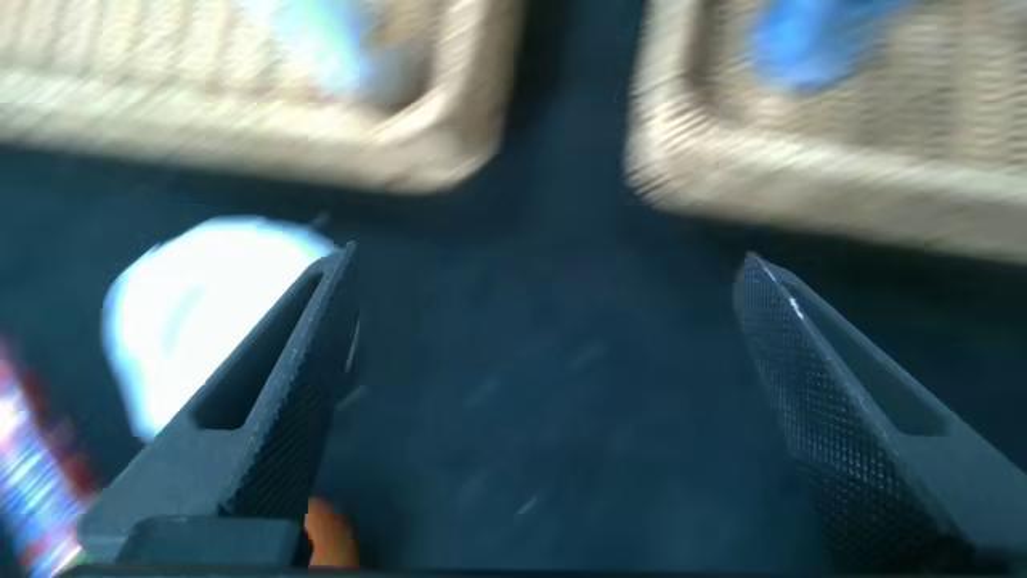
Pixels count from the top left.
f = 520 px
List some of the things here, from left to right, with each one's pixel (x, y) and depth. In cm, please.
1. colorful patterned package: [45, 485], 26.1 cm
2. white round object: [185, 305], 26.0 cm
3. beige woven basket: [198, 82], 28.2 cm
4. orange object: [334, 545], 22.4 cm
5. light blue object: [336, 39], 18.8 cm
6. light blue object: [798, 44], 20.6 cm
7. beige woven basket: [925, 146], 22.4 cm

